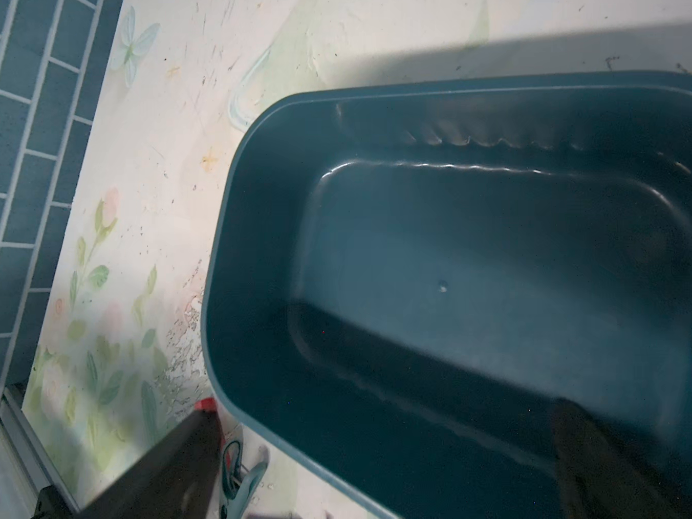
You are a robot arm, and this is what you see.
The horizontal offset in the image from the tool tip to the dark teal storage box at pixel (484,249) is 6.0 cm right.
In this image, the depth of the dark teal storage box at pixel (484,249) is roughly 19.2 cm.
